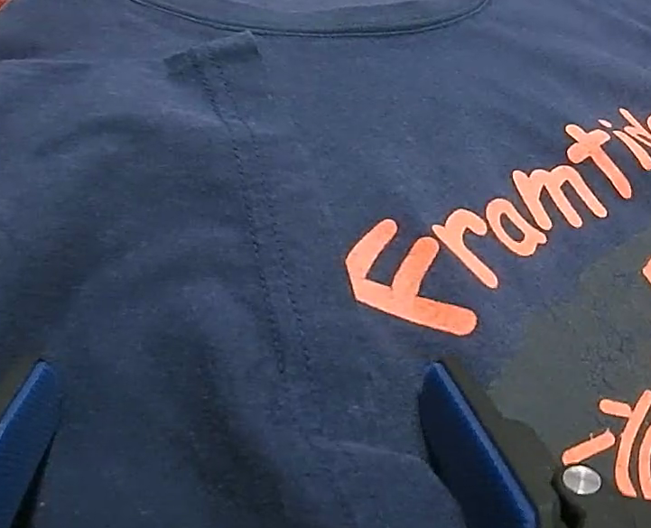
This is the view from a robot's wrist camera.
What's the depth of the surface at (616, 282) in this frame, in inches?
Roughly 6 in.

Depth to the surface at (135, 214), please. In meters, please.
Roughly 0.14 m.

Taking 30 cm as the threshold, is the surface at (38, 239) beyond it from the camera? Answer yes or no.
No.

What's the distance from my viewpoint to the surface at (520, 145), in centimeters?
Roughly 18 cm.

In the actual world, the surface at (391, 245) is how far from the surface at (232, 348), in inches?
Roughly 2 in.

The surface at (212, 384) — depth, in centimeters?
Roughly 12 cm.

